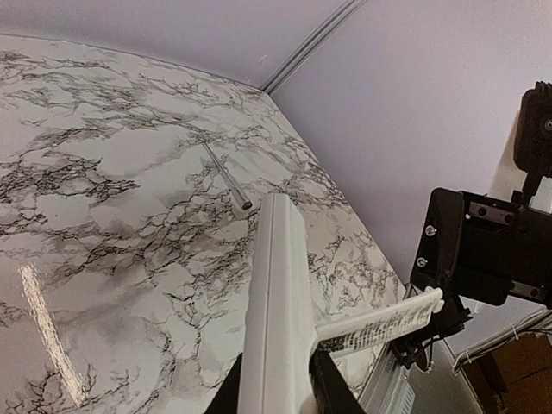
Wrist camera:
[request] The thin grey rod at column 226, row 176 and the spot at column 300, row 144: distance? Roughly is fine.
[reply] 37cm.
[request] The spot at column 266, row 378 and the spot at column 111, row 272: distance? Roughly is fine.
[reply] 23cm.
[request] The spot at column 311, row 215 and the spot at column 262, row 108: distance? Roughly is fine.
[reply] 35cm.
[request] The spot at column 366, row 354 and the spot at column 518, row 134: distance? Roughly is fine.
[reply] 40cm.
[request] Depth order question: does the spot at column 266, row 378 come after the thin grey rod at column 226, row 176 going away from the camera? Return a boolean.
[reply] False
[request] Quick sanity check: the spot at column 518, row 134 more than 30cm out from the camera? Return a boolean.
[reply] False
